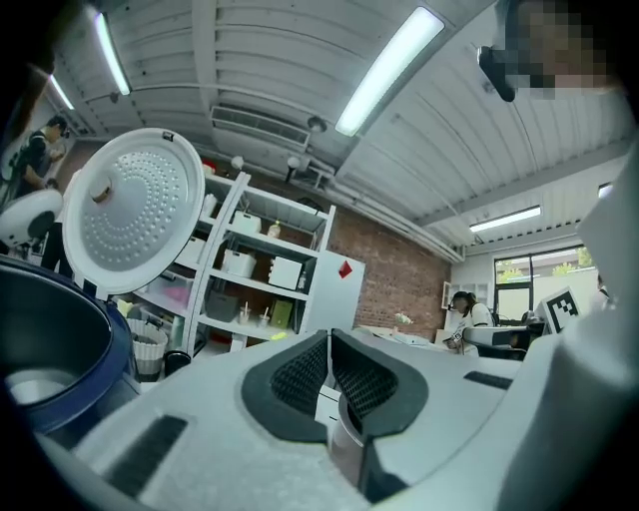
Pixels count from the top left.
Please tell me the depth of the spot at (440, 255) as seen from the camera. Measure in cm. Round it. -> Roughly 312cm
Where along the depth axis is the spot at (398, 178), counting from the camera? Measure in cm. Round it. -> Roughly 193cm
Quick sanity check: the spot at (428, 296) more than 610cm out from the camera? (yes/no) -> No
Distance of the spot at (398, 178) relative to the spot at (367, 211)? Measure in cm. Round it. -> Roughly 68cm
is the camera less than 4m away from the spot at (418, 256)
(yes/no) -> Yes
